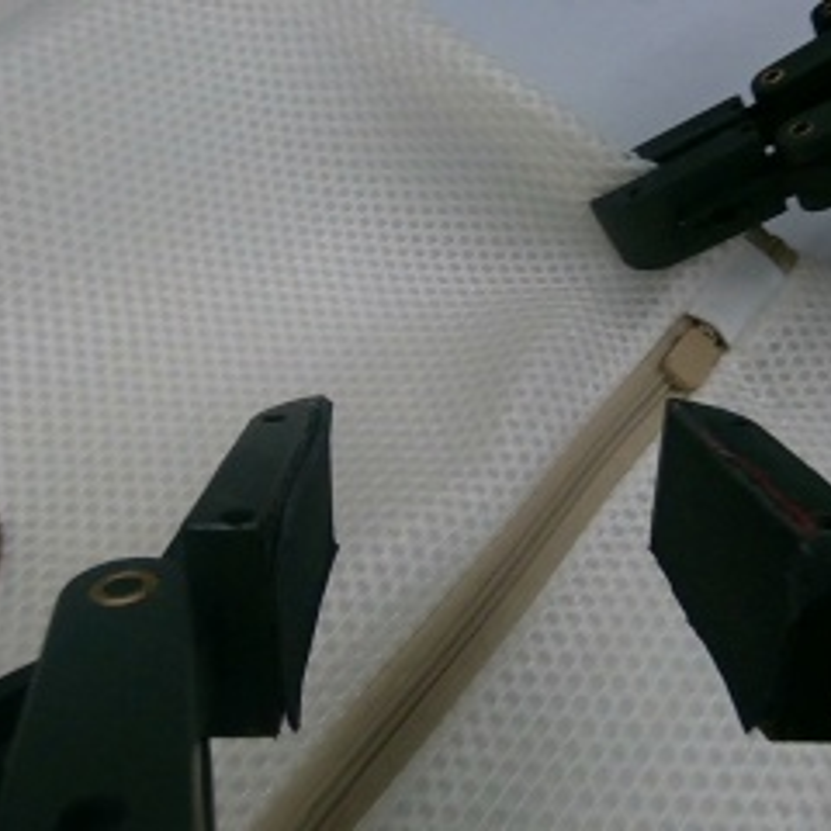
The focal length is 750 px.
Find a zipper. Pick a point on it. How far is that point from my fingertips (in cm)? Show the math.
Where the fingertips would meet: at (486, 465), depth ≈ 11.4 cm
Zipper: at (368, 746), depth ≈ 14.6 cm
Forward = object depth - fingertip depth = 14.6 - 11.4 = 3.2 cm
Right of the fingertips ≈ -2.0 cm
Down from the fingertips ≈ 5.7 cm
Total distance = √(forward² + right² + down²) = √(3.2² + (-2.0)² + 5.7²) = 6.8 cm
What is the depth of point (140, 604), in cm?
6.8
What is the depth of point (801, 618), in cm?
7.3
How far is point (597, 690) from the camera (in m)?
0.154
